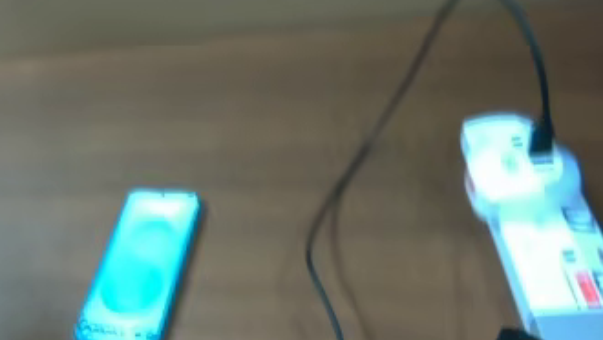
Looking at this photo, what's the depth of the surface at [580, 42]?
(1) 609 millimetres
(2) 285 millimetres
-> 1
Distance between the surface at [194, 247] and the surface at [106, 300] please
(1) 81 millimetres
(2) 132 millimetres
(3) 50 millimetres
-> 1
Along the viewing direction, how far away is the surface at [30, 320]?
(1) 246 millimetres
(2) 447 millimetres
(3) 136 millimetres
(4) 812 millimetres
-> 2
